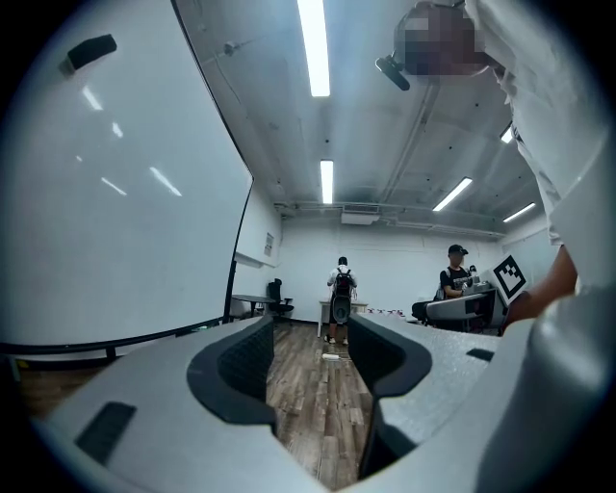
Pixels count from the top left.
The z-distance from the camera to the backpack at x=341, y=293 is 8.3 feet.
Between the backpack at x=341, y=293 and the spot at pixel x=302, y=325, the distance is 5.6 feet.
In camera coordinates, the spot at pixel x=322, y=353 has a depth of 6.6 feet.
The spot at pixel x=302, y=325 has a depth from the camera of 11.4 feet.
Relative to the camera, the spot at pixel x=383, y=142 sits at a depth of 7.2 feet.
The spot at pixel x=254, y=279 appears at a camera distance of 10.3 feet.
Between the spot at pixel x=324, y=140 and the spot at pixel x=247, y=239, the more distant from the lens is the spot at pixel x=247, y=239.
